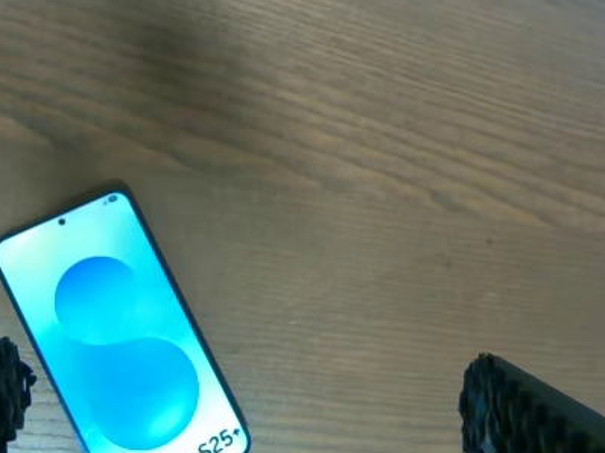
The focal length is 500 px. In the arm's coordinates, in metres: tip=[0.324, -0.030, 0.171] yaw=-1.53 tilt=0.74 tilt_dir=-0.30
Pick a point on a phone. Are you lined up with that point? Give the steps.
Phone: pixel (96, 298)
Going straight down, the gripper lands at: (144, 346)
Offset right in the image ≈ -0.025 m
Offset up in the image ≈ 0.024 m
Image right, in the arm's axes = (cos(yaw), sin(yaw)) = (cos(-1.53), sin(-1.53)) = (0.041, -0.999)
Image up, in the arm's axes = (-sin(yaw), cos(yaw)) = (0.999, 0.041)
Move = offset right * image right + offset up * image up = -0.025 * (0.041, -0.999) + 0.024 * (0.999, 0.041) = (0.023, 0.026) m
Target = tip + move = (0.324, -0.030) + (0.023, 0.026) = (0.347, -0.004) m
Distance to move = sqrt(0.023^2 + 0.026^2) = 0.035 m
Lined up (within 0.02 m)? 0.035 >= 0.02, so no
